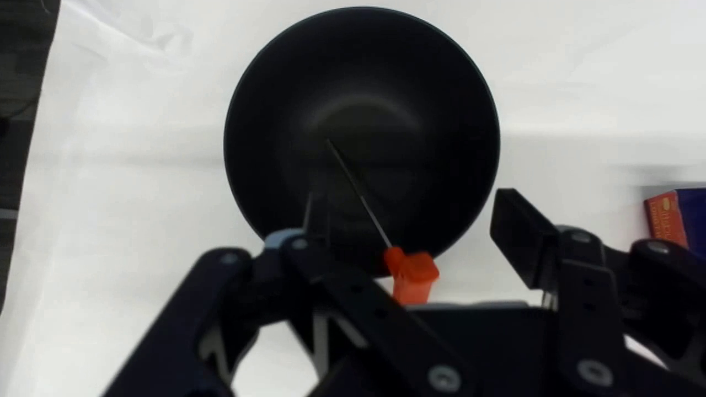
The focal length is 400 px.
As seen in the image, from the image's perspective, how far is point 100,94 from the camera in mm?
367

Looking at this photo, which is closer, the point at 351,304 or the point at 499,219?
the point at 351,304

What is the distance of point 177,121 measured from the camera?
352 millimetres

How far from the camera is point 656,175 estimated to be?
296 mm

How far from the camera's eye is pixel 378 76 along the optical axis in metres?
0.323

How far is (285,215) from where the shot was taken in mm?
291

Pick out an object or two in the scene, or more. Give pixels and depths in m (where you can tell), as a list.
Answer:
- handle (417,279)
- bowl (364,61): 0.317 m

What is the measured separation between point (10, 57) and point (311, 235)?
5.638 feet

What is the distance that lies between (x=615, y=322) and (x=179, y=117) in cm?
35.4

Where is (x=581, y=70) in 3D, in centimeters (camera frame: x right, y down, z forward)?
(18.3, -10.5, 32.7)

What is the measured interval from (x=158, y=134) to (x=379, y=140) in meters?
0.191

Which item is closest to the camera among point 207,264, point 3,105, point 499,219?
point 207,264

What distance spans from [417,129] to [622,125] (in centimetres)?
15.6

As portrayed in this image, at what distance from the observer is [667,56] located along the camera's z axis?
32.4cm

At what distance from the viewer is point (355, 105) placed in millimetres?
332

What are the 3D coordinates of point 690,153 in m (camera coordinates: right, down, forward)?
(0.248, -0.035, 0.300)

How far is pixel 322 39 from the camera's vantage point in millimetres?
301
